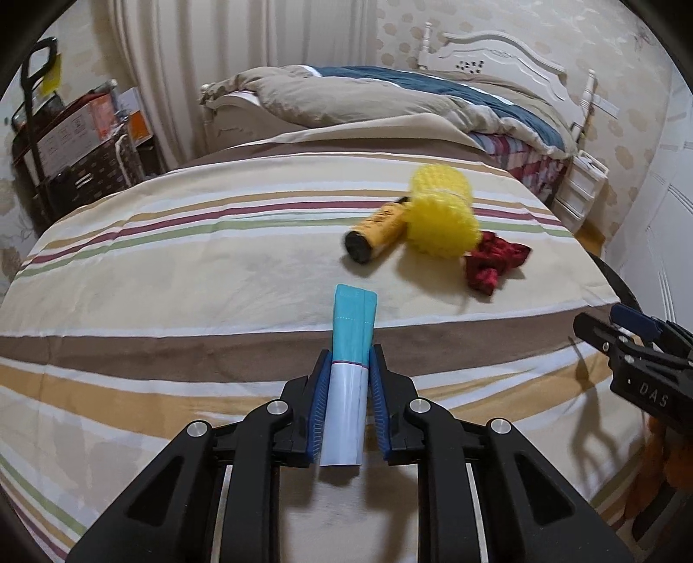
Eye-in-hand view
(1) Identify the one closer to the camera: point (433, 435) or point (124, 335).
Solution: point (433, 435)
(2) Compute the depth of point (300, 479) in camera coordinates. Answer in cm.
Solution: about 9.1 cm
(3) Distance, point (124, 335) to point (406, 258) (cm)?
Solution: about 20.0 cm
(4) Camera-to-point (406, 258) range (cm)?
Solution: about 17.8 cm
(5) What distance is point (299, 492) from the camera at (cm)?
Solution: about 8.7 cm
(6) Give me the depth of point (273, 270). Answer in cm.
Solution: about 16.6 cm
